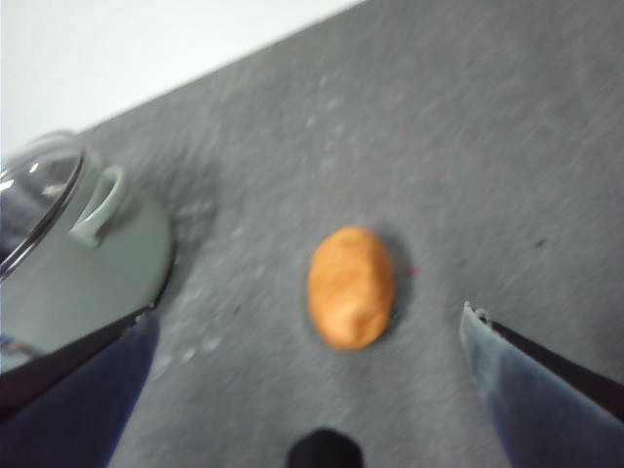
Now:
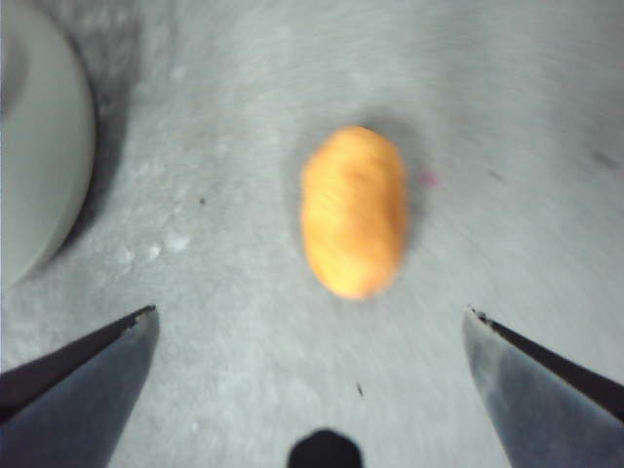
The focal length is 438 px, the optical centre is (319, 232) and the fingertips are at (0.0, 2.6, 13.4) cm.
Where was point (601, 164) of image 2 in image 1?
[540, 247]
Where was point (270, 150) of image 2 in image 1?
[294, 269]
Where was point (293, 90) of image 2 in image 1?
[316, 229]
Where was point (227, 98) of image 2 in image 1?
[269, 242]
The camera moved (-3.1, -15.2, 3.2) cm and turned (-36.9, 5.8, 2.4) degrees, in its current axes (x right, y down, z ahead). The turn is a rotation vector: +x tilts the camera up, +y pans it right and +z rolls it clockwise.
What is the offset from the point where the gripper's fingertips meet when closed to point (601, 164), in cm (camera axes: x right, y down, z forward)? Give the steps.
Match in image 1: (540, 247)
Lens distortion: small
Corrected for the turn = (540, 247) rotated by (36.9, -5.8, -2.4) degrees = (521, -78)
Disparity in y = -78 − 164 = -242 px
Pixels from centre = -78 − 232 = -310 px
Depth = (focal length × move down − pixels from centre × move ahead) ÷ disparity = (438 × (-15.2) − (-310) × 3.2) ÷ (-242) = (-6657.6 − (-992)) ÷ (-242) = -5665.6 ÷ (-242) = 23.4 cm
Right of the camera ≈ 14.9 cm
Down from the camera ≈ -3.6 cm
From the fingertips = (right, down, depth) − fingertips = (14.9, -3.6, 23.4) − (0.0, 2.6, 13.4) = (14.9, -6.2, 10.0) cm
If I closed now, would that point be between the fingertips? no
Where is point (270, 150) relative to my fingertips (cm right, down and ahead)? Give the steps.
Match in image 1: (294, 269)
Lens distortion: small
Corrected for the turn = (294, 269) rotated by (36.9, -5.8, -2.4) degrees = (234, -42)
Disparity in y = -42 − 150 = -192 px
Pixels from centre = -42 − 232 = -274 px
Depth = (focal length × move down − pixels from centre × move ahead) ÷ disparity = (438 × (-15.2) − (-274) × 3.2) ÷ (-192) = (-6657.6 − (-876.8)) ÷ (-192) = -5780.8 ÷ (-192) = 30.1 cm
Right of the camera = (x − centre x) × depth ÷ focal length = (270 − 319) × 30.1 ÷ 438 = -3.4 cm
Down from the camera = (y − centre y) × depth ÷ focal length = (150 − 232) × 30.1 ÷ 438 = -5.6 cm
From the fingertips = (right, down, depth) − fingertips = (-3.4, -5.6, 30.1) − (0.0, 2.6, 13.4) = (-3.4, -8.2, 16.7) cm
If I closed now, would that point be between the fingertips? no
